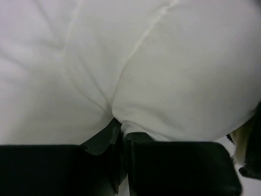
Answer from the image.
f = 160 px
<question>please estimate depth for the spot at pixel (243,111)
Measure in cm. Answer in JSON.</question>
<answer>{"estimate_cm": 11.9}</answer>
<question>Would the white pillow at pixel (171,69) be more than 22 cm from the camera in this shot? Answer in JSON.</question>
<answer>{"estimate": false}</answer>
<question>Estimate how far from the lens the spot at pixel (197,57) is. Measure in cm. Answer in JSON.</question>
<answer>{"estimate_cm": 12.8}</answer>
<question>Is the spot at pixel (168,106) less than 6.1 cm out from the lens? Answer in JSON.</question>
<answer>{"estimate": false}</answer>
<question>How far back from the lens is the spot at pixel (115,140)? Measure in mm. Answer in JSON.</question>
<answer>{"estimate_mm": 86}</answer>
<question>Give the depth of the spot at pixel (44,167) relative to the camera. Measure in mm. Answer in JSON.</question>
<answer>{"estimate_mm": 31}</answer>
